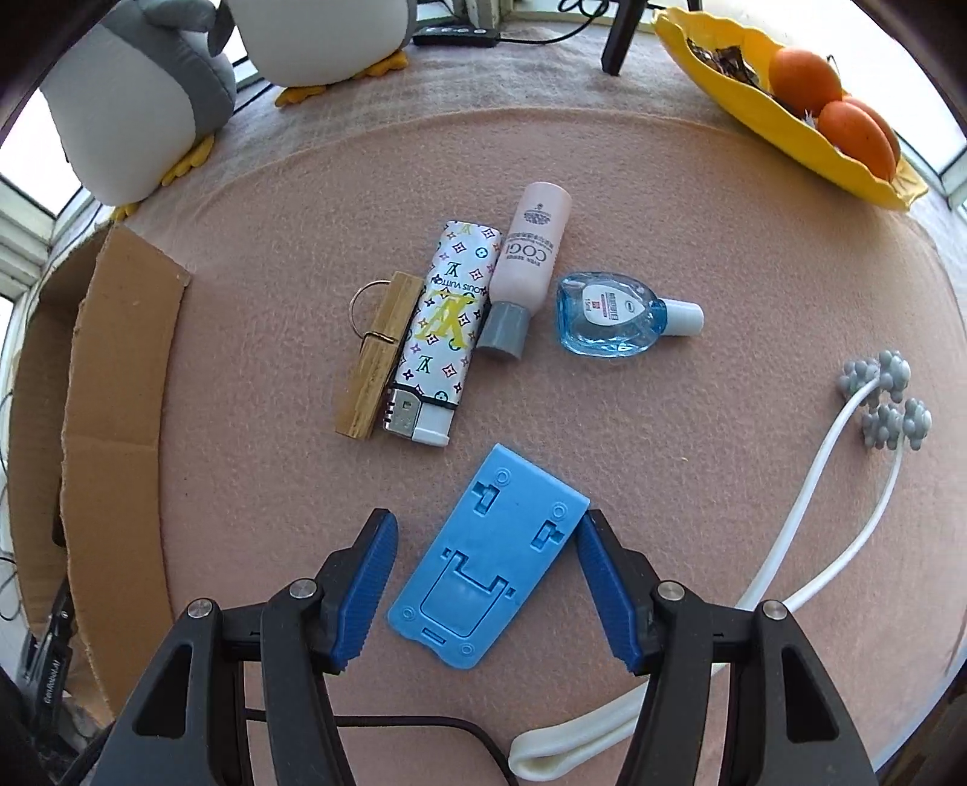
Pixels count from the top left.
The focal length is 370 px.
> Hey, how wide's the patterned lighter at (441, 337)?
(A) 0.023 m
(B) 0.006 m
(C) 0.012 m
(A) 0.023 m
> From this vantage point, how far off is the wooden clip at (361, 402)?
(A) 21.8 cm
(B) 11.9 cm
(B) 11.9 cm
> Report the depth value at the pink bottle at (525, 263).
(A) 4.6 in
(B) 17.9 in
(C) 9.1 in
(A) 4.6 in
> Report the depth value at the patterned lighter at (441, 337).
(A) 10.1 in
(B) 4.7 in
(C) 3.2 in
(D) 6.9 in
(B) 4.7 in
